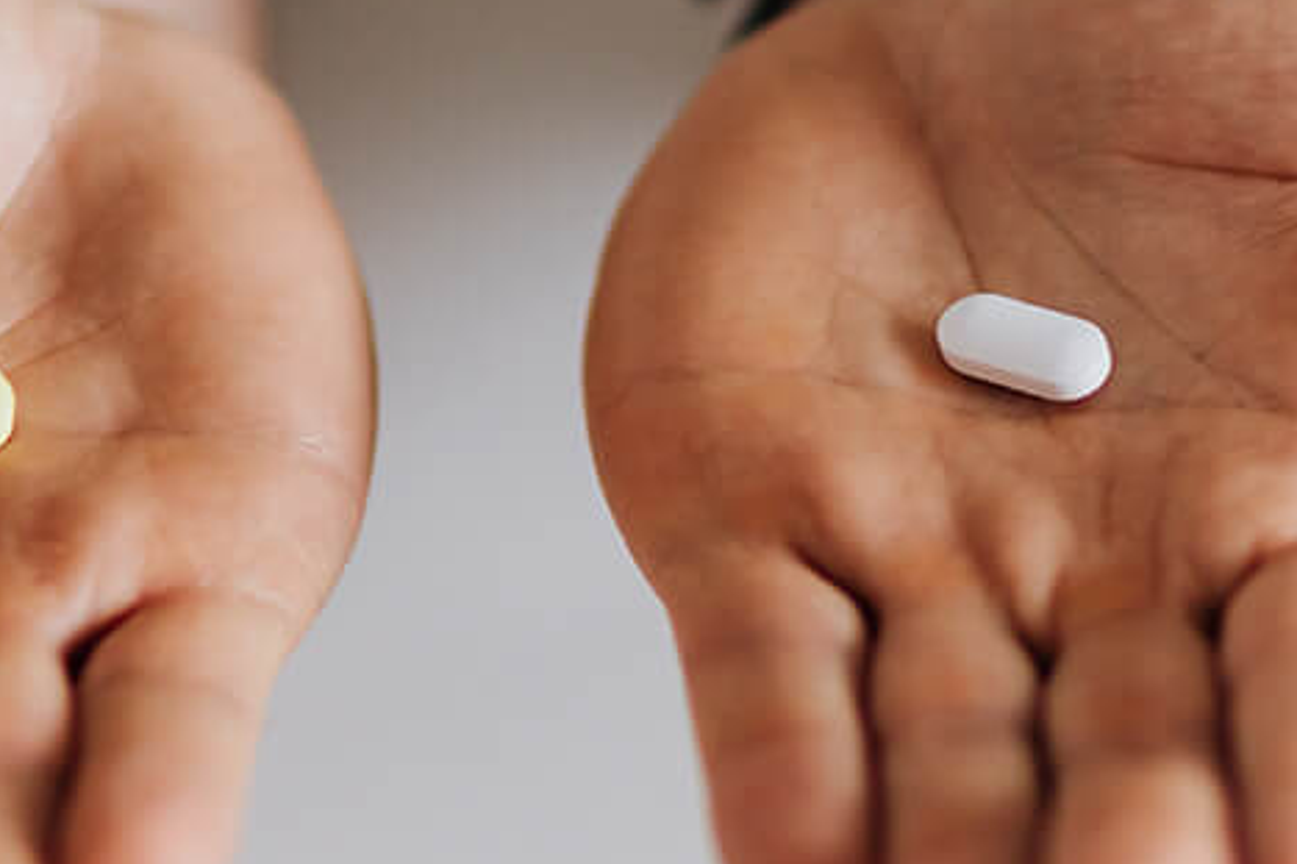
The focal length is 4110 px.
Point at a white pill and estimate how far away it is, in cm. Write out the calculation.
Location: (1023, 345)
Endpoints: (940, 323), (1112, 370)
Span in pixels = √((1112 − 940)² + (370 − 323)²) = 178 px
Actual span ≈ 1.7 cm
Distance = focal length × actual span ÷ span in pixels = 4110 × 1.7 ÷ 178 = 39.3 cm
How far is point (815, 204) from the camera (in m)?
0.415
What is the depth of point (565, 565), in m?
0.424
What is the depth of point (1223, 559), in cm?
37.8
